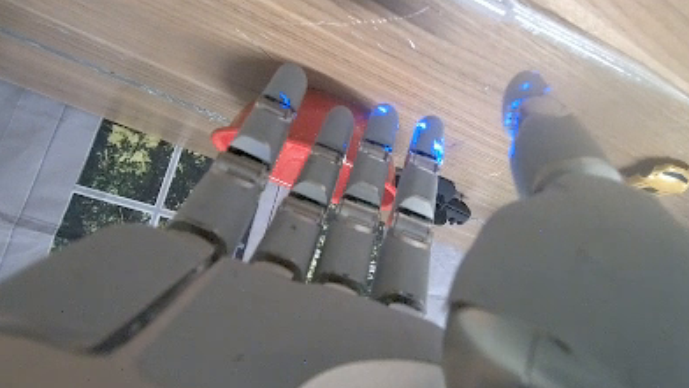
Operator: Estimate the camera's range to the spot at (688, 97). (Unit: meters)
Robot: 0.170 m.
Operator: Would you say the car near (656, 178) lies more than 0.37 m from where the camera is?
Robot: No.
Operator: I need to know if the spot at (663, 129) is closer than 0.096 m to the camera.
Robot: No.
